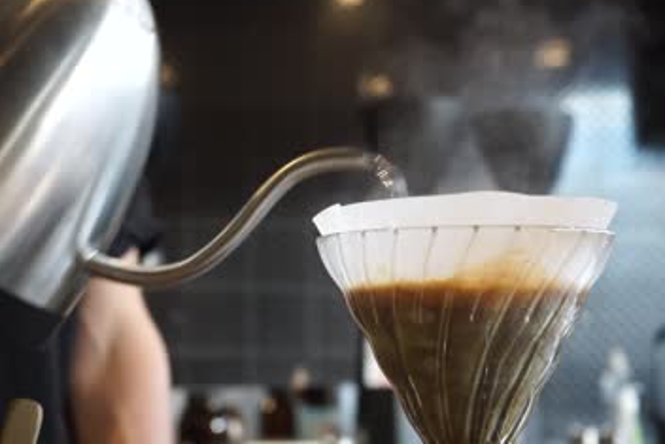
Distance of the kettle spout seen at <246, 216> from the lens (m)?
Approximately 0.730 m.
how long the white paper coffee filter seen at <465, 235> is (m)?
Approximately 0.115 m.
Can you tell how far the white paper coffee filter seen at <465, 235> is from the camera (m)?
Approximately 0.734 m.
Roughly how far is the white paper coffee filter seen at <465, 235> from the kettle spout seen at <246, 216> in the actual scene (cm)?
Approximately 8.8 cm.
